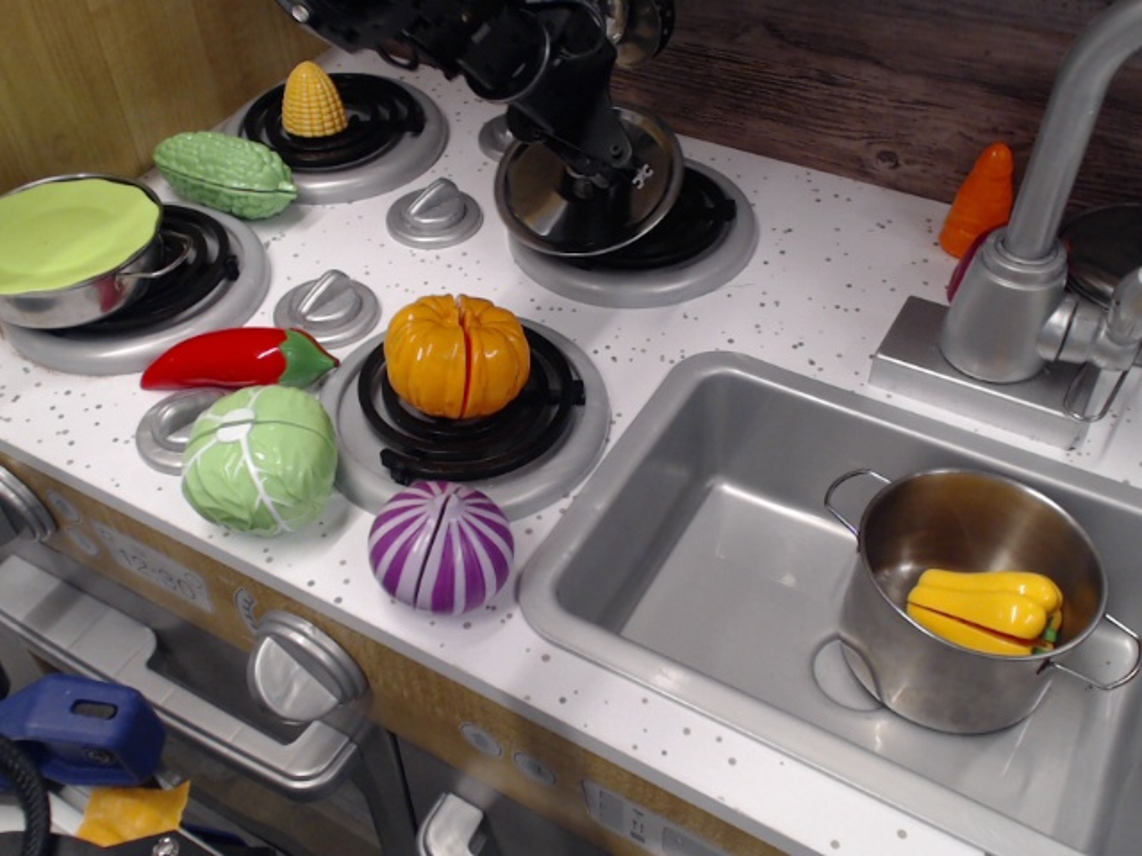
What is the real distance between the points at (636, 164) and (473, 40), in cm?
10.2
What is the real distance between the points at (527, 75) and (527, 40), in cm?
1.5
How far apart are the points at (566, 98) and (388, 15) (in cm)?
13.1
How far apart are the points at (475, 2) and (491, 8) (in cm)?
0.8
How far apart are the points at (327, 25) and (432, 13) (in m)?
0.056
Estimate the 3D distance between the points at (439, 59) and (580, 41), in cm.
7.1
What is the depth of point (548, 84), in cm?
46.2
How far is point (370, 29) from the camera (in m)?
0.358
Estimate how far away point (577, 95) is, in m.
0.482
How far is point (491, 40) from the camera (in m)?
0.424
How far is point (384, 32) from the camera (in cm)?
36.8
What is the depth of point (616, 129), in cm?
47.7
